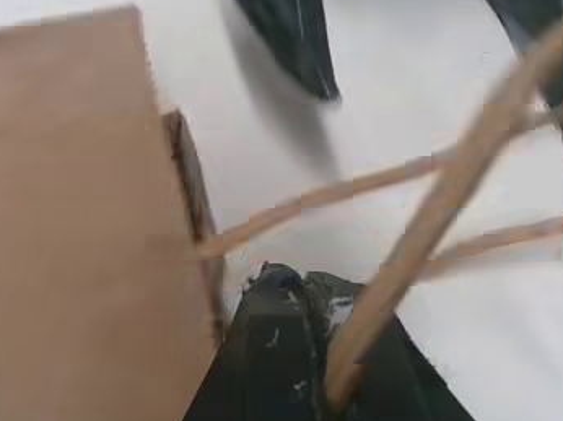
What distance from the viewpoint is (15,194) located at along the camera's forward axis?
11.2 centimetres

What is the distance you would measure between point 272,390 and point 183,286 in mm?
44

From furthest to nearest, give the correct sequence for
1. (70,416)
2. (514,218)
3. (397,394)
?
(514,218), (70,416), (397,394)

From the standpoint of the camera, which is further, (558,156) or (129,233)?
(558,156)

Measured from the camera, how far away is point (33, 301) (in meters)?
0.104

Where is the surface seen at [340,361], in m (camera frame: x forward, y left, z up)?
(0.067, -0.006, -0.016)

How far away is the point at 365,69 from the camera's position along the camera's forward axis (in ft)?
0.652

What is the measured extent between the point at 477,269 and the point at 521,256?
0.011 m

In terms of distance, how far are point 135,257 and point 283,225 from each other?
80mm

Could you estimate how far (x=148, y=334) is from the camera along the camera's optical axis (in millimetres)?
101

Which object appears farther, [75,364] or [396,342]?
[75,364]

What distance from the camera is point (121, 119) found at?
0.118 m

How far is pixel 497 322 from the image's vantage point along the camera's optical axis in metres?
0.160

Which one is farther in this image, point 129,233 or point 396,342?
point 129,233

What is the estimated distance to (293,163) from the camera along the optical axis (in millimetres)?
191

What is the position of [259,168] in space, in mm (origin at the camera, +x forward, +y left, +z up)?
(193, 7, 13)

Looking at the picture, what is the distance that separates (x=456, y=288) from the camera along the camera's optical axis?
166 millimetres

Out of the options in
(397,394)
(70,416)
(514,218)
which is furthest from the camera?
(514,218)

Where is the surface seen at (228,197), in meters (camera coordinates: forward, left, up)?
(0.192, 0.016, 0.004)

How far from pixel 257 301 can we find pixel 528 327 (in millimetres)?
100

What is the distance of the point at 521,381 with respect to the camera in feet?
0.500

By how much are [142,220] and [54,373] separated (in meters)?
0.029
